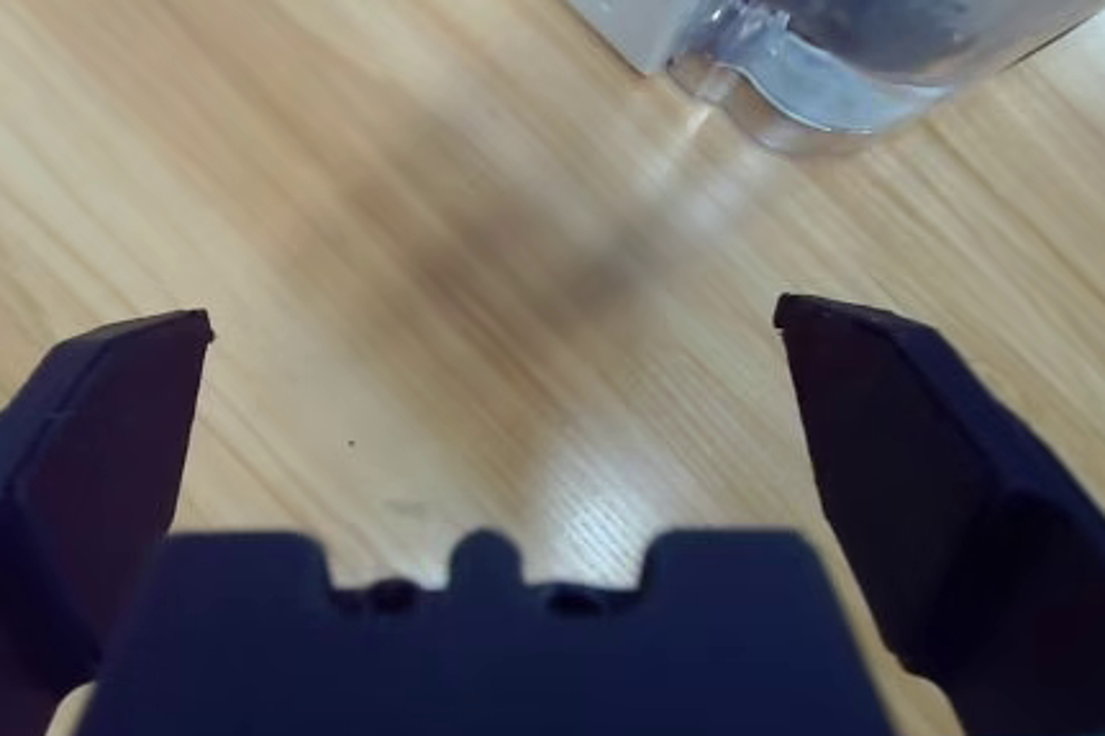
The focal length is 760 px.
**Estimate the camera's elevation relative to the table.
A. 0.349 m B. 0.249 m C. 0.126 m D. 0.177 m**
B

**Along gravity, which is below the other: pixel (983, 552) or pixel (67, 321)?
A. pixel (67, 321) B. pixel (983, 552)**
A

